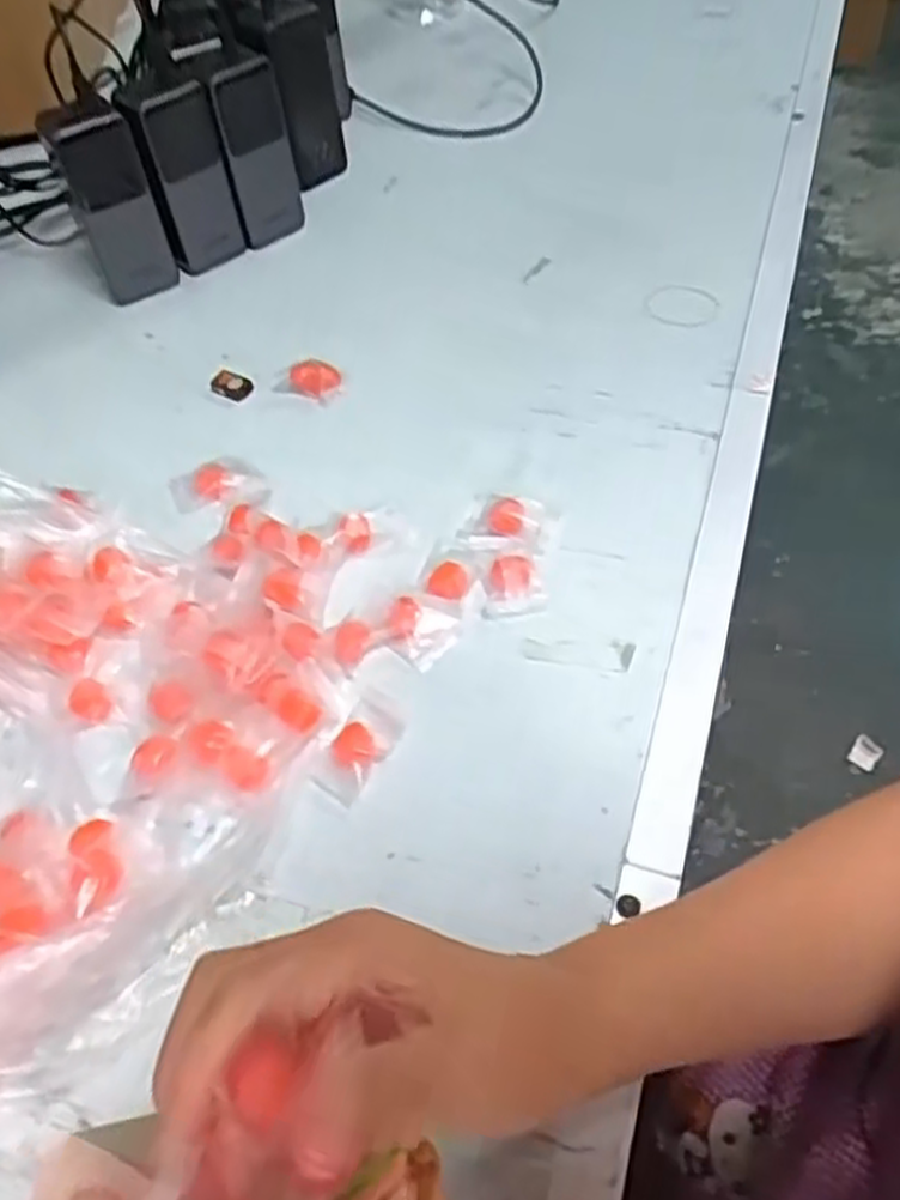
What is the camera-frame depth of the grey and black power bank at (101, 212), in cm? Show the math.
Edge pixels: (70, 102), (156, 293)
Actual size parallel to the image plane ≈ 15.0 cm
Size in the image = √((156 - 70)² + (293 - 102)²) = 209 px
Focal length ≈ 940 px
Distance from the camera = focal length · actual size / size in the image = 940 · 15.0 / 209 = 67.5 cm
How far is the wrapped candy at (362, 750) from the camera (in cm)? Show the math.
Edge pixels: (390, 705), (325, 793)
Actual size parallel to the image plane ≈ 5.1 cm
Size in the image = √((390 - 325)² + (793 - 705)²) = 109 px
Distance from the camera = focal length · actual size / size in the image = 940 · 5.1 / 109 = 44.0 cm
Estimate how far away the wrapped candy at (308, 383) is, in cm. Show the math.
Edge pixels: (284, 372), (342, 387)
Actual size parallel to the image plane ≈ 3.9 cm
Size in the image = √((342 - 284)² + (387 - 372)²) = 60 px
Distance from the camera = focal length · actual size / size in the image = 940 · 3.9 / 60 = 61.1 cm
